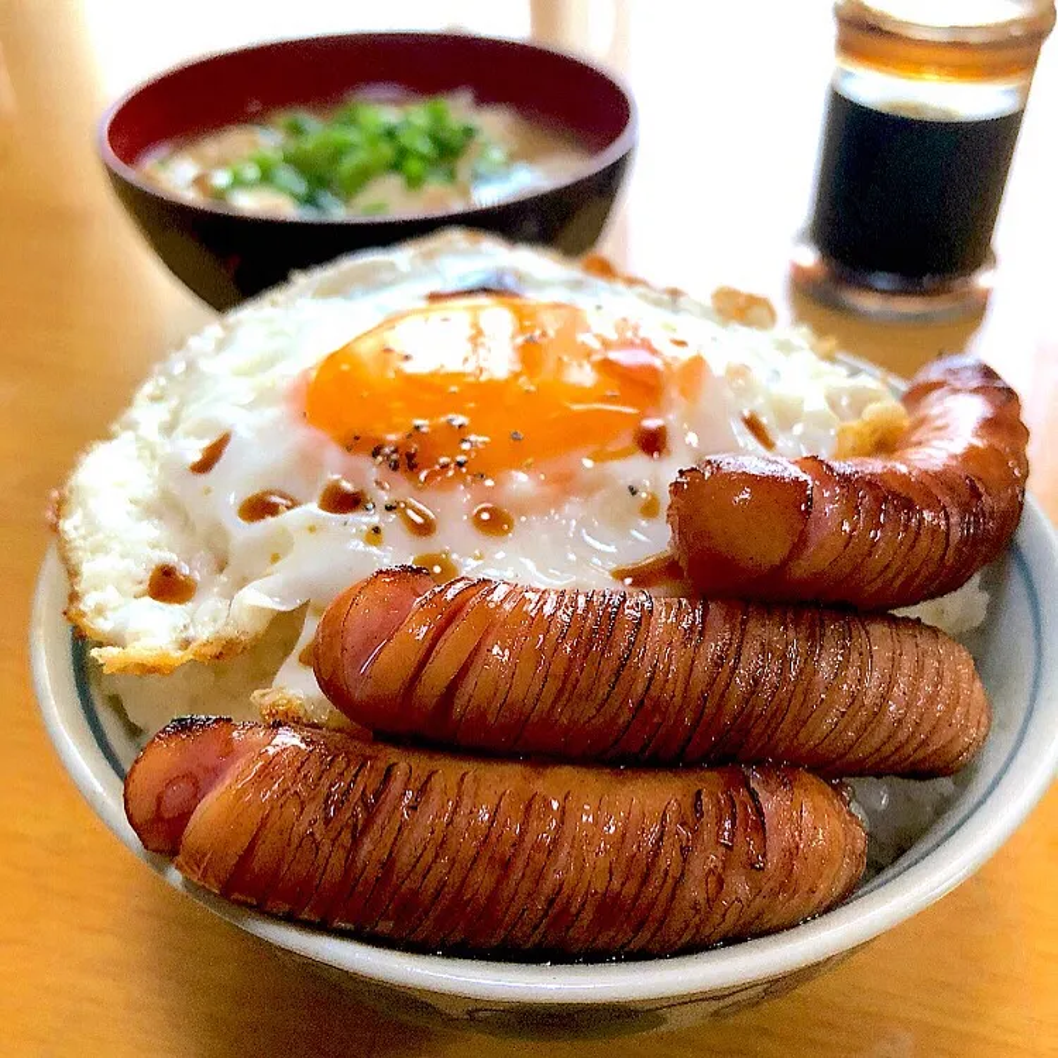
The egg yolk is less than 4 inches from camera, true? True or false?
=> False.
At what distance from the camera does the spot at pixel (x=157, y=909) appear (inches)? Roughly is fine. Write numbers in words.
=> Nine inches.
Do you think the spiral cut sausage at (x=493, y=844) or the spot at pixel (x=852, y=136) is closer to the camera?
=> The spiral cut sausage at (x=493, y=844).
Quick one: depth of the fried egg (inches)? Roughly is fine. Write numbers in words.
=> Nine inches.
